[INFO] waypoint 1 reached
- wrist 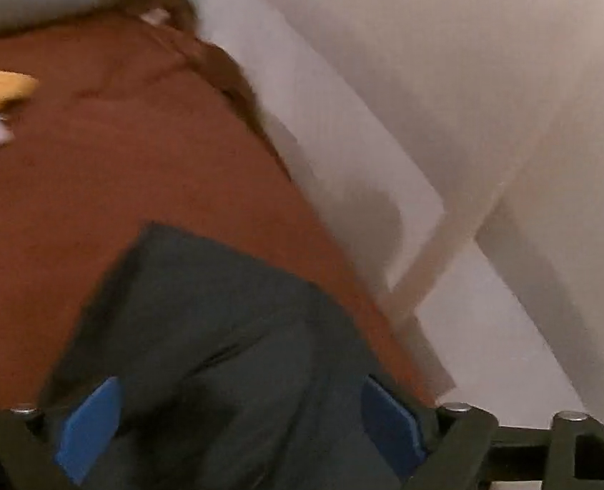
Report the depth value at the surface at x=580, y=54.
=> 25.3 centimeters
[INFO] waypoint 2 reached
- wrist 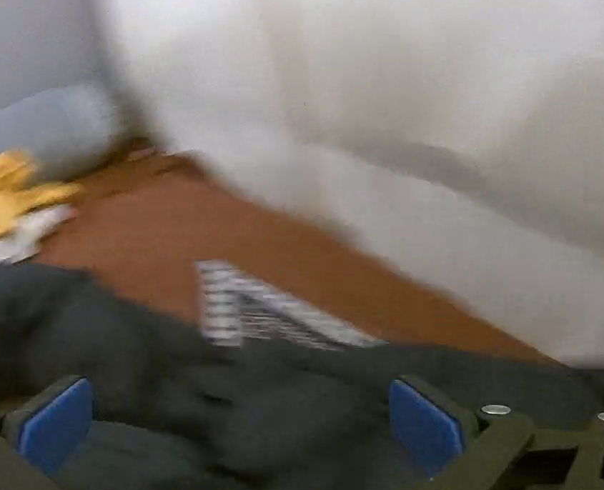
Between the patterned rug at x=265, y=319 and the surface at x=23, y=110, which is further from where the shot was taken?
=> the surface at x=23, y=110
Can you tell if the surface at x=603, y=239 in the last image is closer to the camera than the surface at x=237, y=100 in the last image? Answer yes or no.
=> yes
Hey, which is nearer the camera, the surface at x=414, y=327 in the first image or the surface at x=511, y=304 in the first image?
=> the surface at x=511, y=304 in the first image
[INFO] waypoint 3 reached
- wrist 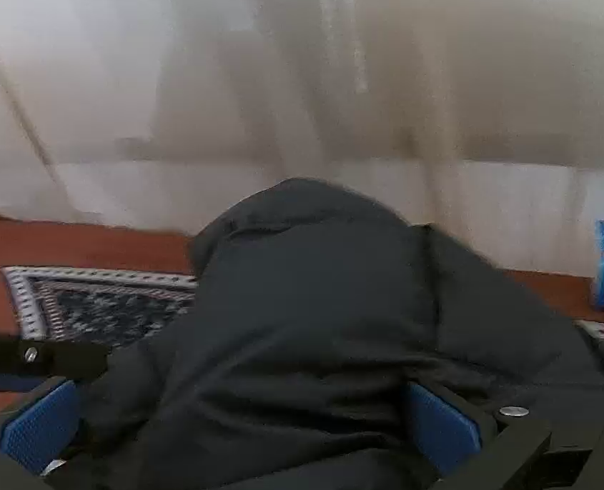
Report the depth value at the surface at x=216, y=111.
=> 59.7 centimeters
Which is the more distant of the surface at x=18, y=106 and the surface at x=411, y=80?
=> the surface at x=18, y=106
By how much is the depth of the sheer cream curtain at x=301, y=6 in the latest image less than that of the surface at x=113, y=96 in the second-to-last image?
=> 38.1 centimeters
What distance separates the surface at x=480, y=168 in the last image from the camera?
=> 51.5 centimeters
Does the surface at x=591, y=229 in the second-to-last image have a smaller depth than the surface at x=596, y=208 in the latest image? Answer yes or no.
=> yes
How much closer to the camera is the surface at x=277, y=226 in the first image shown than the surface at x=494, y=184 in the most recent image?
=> 9.6 centimeters
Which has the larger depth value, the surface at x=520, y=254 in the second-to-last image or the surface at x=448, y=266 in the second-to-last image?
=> the surface at x=448, y=266 in the second-to-last image
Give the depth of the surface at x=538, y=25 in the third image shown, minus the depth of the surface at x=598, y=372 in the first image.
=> 13.9 centimeters
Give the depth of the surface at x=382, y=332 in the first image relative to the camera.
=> 39.5 centimeters
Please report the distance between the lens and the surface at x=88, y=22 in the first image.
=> 47.8 centimeters
